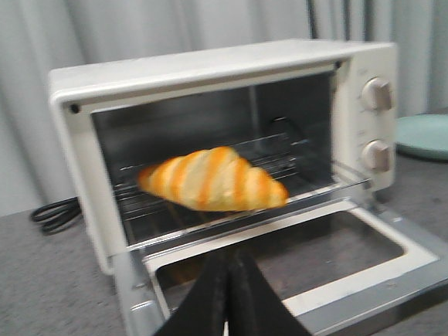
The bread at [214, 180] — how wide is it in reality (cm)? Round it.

about 6 cm

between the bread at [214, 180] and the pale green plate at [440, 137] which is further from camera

the pale green plate

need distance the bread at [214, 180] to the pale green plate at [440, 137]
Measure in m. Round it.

about 0.49 m

